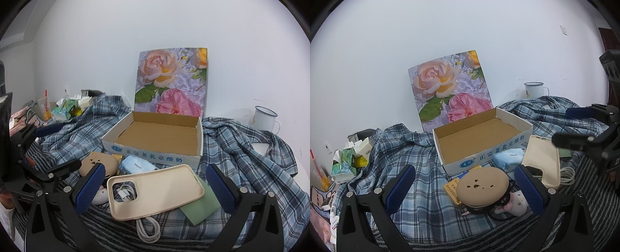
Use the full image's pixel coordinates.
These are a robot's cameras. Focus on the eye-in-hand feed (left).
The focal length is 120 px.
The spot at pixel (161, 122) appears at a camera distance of 408 mm.
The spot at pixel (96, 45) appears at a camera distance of 543 mm.
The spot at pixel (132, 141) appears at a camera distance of 334 mm.
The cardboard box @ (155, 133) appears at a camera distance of 361 mm.
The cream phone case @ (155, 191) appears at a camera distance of 168 mm.
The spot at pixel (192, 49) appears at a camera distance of 366 mm.
